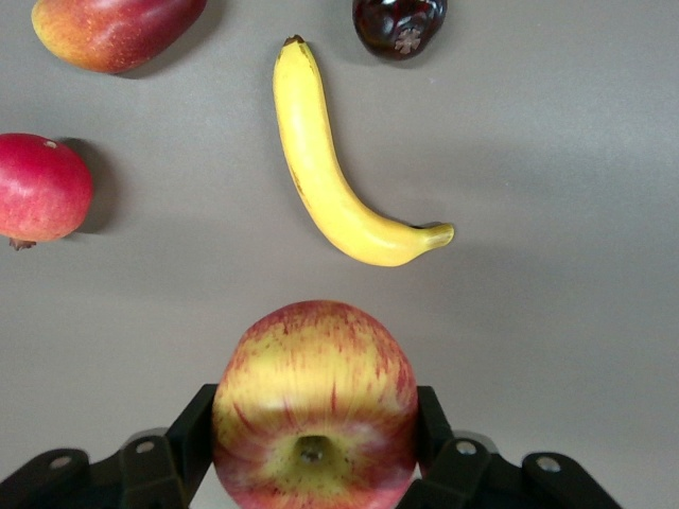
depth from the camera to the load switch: load switch not found
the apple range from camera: 4.8 inches
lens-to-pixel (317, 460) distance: 5.1 inches
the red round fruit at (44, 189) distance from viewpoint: 11.1 inches
